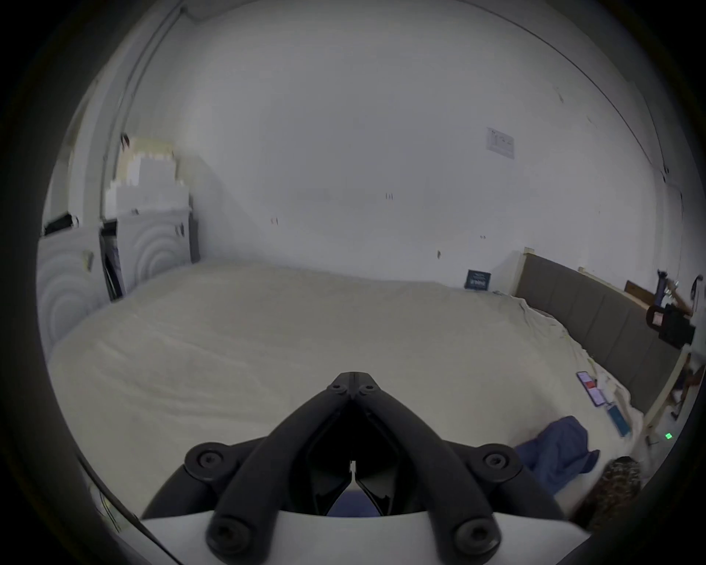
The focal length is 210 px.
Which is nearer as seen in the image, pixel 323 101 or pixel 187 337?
pixel 187 337

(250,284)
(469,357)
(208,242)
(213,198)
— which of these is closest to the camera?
(469,357)

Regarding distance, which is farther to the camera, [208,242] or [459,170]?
[208,242]

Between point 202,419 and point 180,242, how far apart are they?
1185 mm

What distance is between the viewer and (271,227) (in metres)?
1.149

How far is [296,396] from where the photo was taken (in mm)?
358

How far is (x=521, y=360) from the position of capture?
494mm

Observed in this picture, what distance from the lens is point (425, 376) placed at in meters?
0.447

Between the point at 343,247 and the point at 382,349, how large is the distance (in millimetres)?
747

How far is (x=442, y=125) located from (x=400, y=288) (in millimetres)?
969

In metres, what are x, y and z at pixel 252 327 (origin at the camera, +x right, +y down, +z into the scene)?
(-0.288, 0.126, 0.542)

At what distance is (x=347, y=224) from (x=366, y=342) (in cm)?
74.9

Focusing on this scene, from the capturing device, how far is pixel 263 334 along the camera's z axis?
20.53 inches

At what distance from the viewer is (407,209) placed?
1073mm

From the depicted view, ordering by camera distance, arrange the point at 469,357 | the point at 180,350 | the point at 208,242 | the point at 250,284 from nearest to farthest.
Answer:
the point at 180,350, the point at 469,357, the point at 250,284, the point at 208,242

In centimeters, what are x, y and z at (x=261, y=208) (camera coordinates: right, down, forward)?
(-55.1, -44.8, 111.5)

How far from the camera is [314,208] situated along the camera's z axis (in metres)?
1.103

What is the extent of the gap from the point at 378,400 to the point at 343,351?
445 mm

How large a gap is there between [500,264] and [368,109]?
1.229 meters

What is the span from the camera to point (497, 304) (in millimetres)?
929

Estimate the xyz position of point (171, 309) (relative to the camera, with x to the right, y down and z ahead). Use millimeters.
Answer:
(-619, 90, 528)

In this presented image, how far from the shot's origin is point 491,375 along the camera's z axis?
446 mm

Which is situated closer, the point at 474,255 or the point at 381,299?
the point at 381,299
